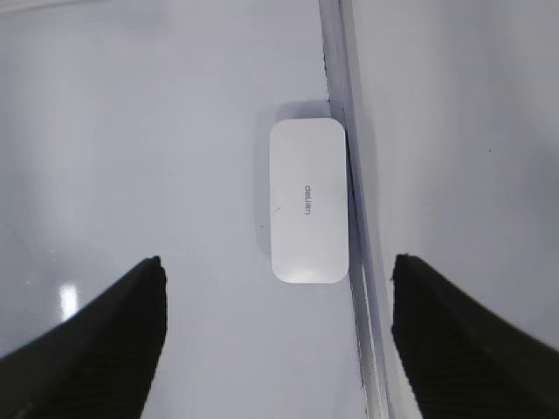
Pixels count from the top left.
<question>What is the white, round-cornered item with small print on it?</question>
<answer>It looks like a white eraser or a similar small block.</answer>
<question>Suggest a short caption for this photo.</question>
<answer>White block between dark gripper fingers</answer>
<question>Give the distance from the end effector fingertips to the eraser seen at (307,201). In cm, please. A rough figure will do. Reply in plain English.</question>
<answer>The straight-line distance between the gripper tips and the eraser seen at (307,201) is 23 centimeters.</answer>
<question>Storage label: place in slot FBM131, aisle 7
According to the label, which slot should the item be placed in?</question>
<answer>FBM131</answer>
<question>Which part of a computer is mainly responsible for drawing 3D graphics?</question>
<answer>The graphics card (GPU)</answer>
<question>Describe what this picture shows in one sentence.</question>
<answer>A white rounded rectangular block with small dark lettering lies on a pale surface beside a long raised strip, with two dark gripper fingertips at the lower edges.</answer>
